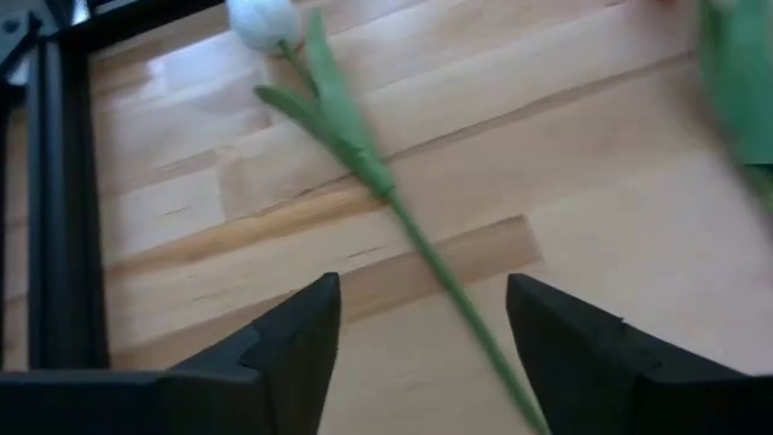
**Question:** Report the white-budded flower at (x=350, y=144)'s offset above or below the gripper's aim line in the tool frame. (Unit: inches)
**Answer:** You'd move 1.0 in up.

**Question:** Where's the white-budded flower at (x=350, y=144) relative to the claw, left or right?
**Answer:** Left, judging by the image.

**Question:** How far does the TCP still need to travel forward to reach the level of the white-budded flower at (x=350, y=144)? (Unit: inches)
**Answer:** It's 3.5 in.

